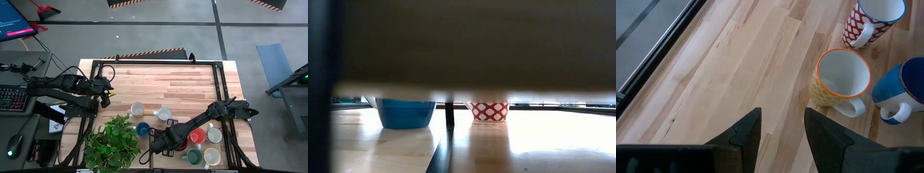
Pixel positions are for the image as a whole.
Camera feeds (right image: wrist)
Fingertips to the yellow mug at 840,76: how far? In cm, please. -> 24.0 centimeters.
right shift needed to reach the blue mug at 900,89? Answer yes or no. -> Yes.
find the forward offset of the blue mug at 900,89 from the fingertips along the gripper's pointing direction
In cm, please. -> 13.7 centimeters.
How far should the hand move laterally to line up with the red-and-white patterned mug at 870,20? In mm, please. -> Right 169 millimeters.
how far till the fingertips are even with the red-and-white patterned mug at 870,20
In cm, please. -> 20.9 centimeters.
